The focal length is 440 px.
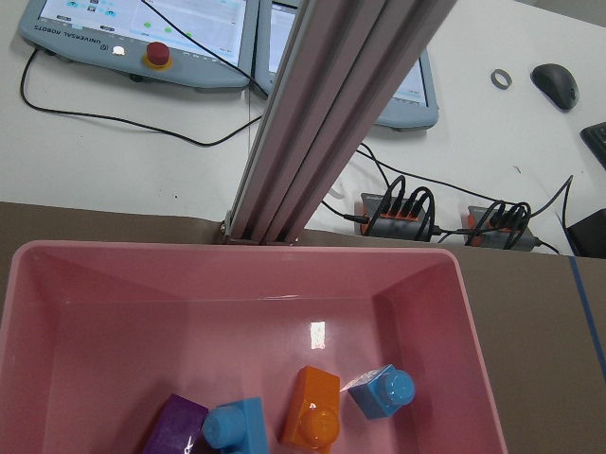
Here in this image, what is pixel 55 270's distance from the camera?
1.005 feet

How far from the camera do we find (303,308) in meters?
0.417

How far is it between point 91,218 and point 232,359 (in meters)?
0.180

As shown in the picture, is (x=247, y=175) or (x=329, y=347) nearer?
(x=247, y=175)

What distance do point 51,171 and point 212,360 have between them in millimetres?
320

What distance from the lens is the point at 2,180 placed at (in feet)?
1.632

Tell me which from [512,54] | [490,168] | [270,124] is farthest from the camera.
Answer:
[512,54]

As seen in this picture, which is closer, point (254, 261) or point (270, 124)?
point (270, 124)

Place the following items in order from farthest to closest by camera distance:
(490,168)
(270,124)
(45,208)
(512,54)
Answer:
(512,54)
(490,168)
(45,208)
(270,124)

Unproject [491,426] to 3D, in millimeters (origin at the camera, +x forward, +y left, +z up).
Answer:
(319, -137, -143)

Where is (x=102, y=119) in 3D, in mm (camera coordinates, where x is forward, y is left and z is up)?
(570, 260, 142)

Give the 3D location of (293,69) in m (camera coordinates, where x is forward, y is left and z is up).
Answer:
(0.226, 0.005, 0.082)

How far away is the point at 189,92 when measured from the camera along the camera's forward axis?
62.9 cm

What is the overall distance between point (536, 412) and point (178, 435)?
1.159 feet

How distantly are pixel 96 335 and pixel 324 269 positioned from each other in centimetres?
19.2

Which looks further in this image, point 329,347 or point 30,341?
point 329,347

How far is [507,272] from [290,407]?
0.303 metres

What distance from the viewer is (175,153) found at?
57.8 cm

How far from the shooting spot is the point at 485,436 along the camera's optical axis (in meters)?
0.324

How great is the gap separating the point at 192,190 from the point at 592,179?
72.0cm

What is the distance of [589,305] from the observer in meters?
0.531

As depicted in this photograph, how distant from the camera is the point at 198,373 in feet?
1.197

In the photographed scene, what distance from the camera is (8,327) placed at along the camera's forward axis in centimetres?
25.2
